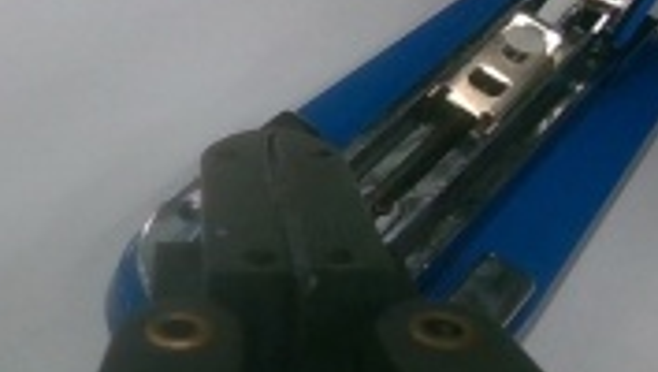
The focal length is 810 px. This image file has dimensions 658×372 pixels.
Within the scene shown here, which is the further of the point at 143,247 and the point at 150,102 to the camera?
the point at 150,102

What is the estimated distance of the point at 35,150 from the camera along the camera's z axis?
15.3cm

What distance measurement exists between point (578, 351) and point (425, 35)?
0.070 m

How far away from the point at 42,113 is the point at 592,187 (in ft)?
0.354

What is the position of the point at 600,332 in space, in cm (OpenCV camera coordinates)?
(4.6, 2.6, 15.3)

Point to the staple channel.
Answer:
(485, 79)

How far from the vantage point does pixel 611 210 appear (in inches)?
6.75

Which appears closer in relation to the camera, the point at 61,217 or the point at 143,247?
the point at 143,247

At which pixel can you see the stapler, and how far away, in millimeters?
[514, 135], 143 millimeters

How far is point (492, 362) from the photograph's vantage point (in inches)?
2.84

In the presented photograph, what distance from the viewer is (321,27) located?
0.191 meters

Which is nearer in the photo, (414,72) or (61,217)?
(61,217)

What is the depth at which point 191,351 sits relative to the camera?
70 mm

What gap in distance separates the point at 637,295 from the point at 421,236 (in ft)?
0.217

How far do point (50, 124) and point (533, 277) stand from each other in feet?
0.311

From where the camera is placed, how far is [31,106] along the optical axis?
159 millimetres

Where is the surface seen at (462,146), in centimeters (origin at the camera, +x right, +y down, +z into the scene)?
(2.1, -0.7, 13.9)

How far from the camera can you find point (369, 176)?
13.0 centimetres

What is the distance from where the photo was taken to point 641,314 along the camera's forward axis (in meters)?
0.157
